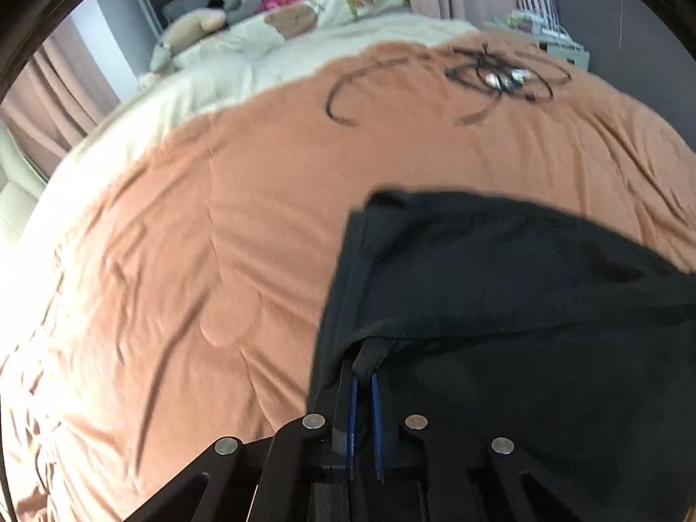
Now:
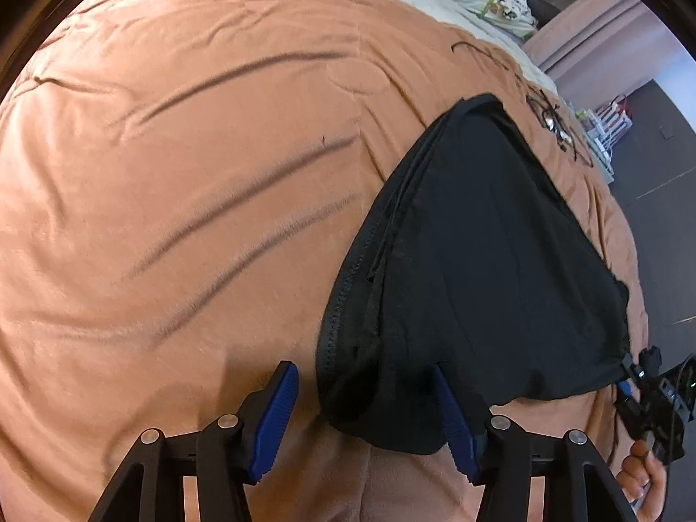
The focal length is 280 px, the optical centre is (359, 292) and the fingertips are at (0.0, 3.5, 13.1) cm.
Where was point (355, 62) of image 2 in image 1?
[221, 295]
